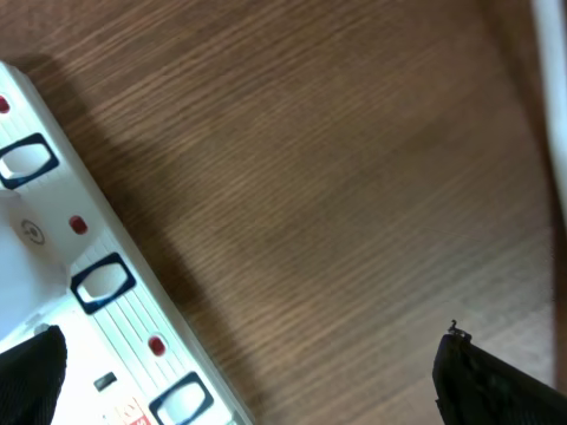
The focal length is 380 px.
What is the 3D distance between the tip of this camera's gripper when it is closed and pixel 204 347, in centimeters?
7.6

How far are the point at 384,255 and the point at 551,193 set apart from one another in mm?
78

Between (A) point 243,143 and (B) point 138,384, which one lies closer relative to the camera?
(B) point 138,384

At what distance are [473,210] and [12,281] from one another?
6.90 inches

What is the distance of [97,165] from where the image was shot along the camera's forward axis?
159mm

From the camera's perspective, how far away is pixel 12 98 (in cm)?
13.7

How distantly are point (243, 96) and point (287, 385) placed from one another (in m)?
0.126

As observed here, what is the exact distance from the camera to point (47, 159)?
0.449ft

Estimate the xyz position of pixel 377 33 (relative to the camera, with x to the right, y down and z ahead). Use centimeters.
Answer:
(4.1, -7.8, 17.0)

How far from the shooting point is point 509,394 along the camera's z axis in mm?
72

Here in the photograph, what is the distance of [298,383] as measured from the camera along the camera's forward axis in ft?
0.544

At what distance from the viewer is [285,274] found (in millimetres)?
166

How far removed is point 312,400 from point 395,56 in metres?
0.154

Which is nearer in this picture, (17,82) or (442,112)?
(17,82)

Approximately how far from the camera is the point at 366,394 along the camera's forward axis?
168 millimetres

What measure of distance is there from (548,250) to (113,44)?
8.24 inches

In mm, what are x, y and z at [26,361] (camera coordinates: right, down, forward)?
(-53, 31, 74)

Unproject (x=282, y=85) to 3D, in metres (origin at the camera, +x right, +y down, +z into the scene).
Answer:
(-0.001, -0.055, 0.166)

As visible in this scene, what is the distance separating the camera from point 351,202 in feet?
0.552

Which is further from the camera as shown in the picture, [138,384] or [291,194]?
[291,194]

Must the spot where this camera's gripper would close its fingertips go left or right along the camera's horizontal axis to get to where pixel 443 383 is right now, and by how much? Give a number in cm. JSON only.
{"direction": "right", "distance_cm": 4.6}

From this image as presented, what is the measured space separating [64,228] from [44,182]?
1.9 cm

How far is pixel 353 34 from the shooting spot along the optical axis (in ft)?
0.554

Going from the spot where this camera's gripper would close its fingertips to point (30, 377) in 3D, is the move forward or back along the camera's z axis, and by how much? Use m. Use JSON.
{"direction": "back", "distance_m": 0.019}

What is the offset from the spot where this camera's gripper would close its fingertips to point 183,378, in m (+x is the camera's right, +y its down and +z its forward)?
(-0.029, 0.028, 0.047)
